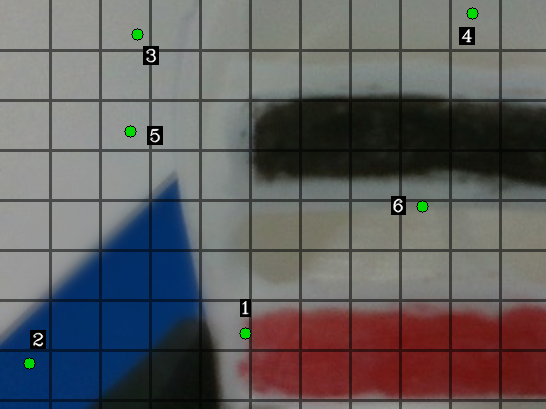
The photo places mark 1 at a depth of 8.9 cm.
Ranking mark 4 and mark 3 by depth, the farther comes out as mark 3.
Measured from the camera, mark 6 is 8.7 cm away.
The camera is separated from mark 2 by 23.0 cm.
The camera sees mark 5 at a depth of 20.3 cm.
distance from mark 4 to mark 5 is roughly 12.4 cm
